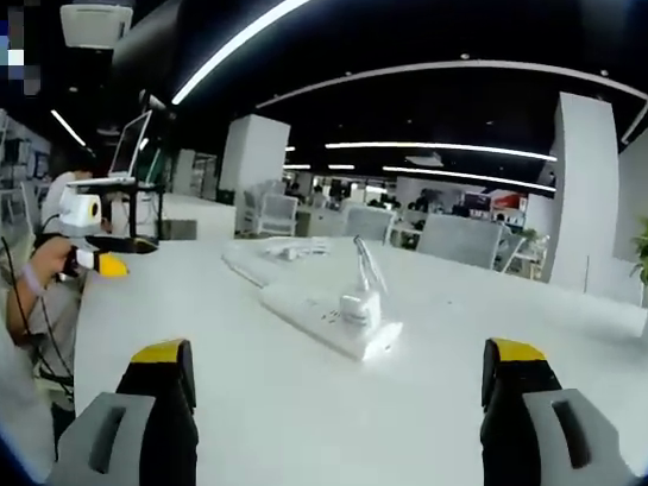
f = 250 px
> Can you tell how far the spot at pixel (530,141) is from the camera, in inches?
Around 105.2 inches
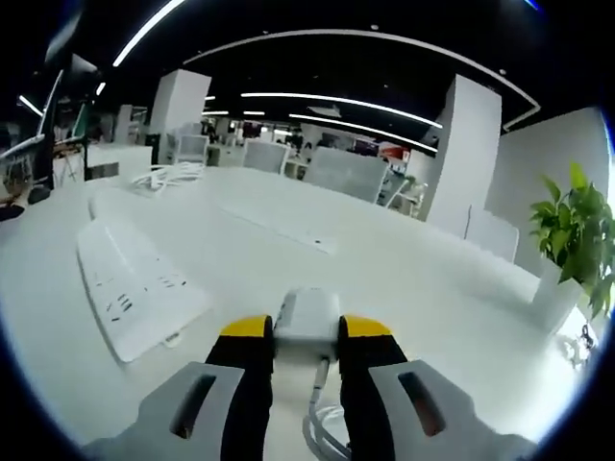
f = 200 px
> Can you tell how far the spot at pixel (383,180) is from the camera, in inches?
Around 36.9 inches
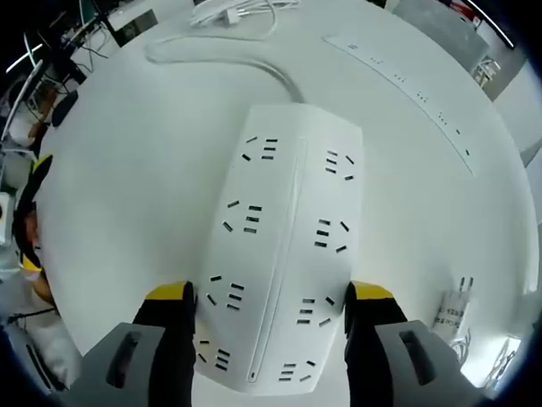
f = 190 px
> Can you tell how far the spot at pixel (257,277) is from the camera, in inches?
Around 3.9 inches
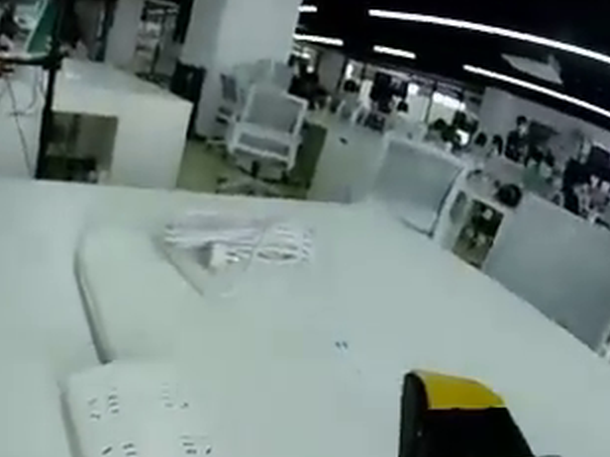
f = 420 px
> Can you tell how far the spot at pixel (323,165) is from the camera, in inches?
Around 125.7 inches
